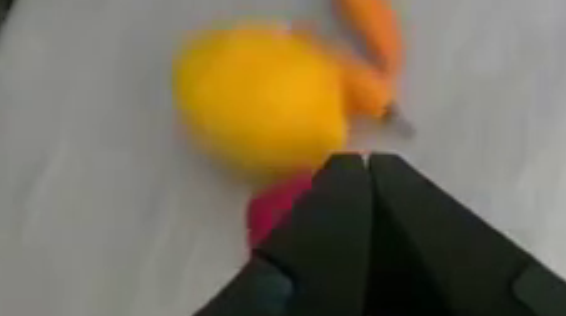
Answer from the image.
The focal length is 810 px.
Relative to the camera, the fruit at pixel (260, 110) sits at a depth of 265 mm.
Width-wise, the fruit at pixel (260, 110) comes in at 55 mm.
